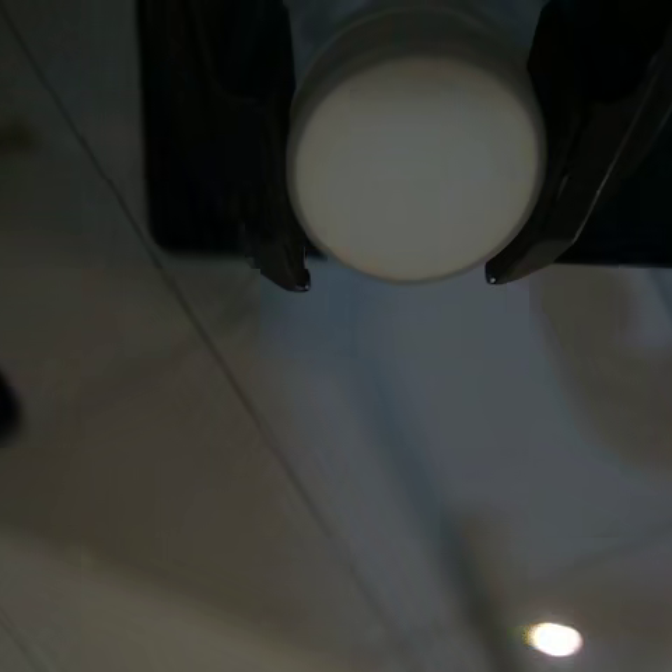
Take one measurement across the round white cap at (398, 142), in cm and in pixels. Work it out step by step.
True span ≈ 3.2 cm
Opposite edges: (289, 142), (543, 142)
Span in pixels = 543 − 289 = 254 px
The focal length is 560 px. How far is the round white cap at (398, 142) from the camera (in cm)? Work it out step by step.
Distance = focal length × true span / span in pixels = 560 × 3.2 / 254 = 7.1 cm
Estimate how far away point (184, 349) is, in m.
0.88
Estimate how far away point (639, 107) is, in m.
0.07
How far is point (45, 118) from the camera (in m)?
0.83
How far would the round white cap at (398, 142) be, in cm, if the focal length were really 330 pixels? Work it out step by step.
Distance = focal length × true span / span in pixels = 330 × 3.2 / 254 = 4.2 cm
